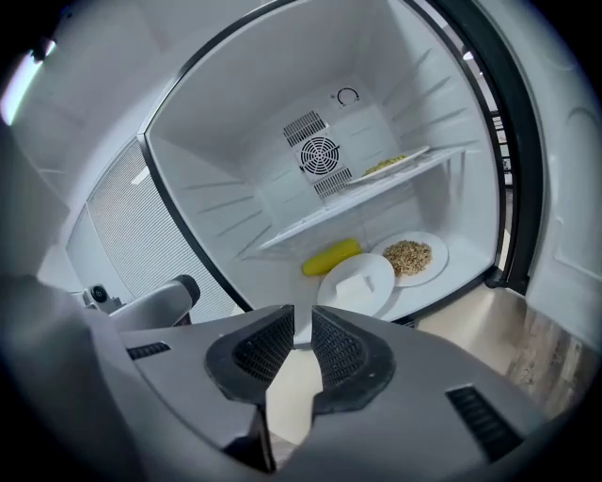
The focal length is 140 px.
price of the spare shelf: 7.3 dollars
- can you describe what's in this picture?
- a gripper points into an open white fridge with a shelf, some plates of food and a long yellow item inside.
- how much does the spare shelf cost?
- the spare shelf costs 7.3 dollars.
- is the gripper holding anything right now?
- no, the gripper's jaws look empty.
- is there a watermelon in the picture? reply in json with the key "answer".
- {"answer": "no"}
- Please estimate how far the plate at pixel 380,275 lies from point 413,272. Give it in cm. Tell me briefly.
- Best guess: 5.5 cm.
